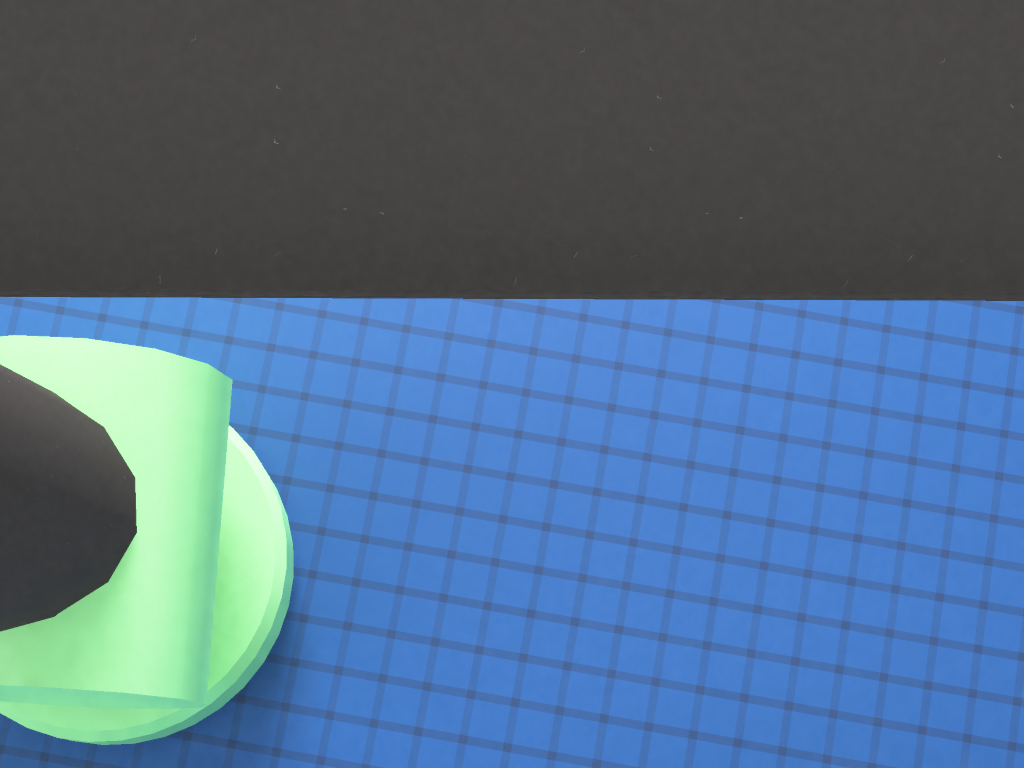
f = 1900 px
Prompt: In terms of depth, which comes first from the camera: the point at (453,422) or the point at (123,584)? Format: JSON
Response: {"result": "point at (123,584)"}

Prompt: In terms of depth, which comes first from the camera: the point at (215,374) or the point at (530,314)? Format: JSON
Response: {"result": "point at (215,374)"}

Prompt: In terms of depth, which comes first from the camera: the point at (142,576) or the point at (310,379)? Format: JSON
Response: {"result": "point at (142,576)"}

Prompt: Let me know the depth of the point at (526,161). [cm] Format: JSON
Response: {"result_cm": 26.6}

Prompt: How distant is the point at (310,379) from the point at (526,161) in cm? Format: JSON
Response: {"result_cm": 54.4}

